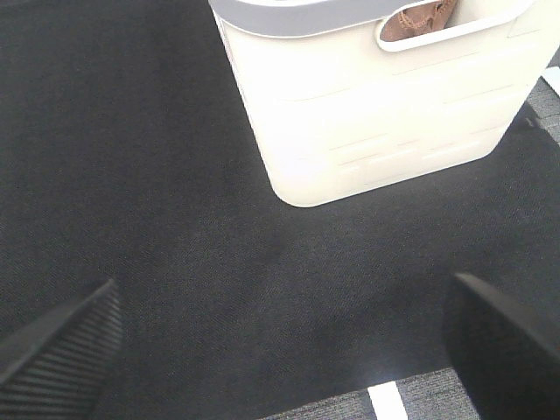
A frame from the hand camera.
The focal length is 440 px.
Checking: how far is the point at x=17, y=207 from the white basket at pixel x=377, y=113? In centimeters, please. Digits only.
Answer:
33.7
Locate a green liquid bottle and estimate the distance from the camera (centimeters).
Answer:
no green liquid bottle in view
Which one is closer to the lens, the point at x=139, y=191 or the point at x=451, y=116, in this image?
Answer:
point at x=451, y=116
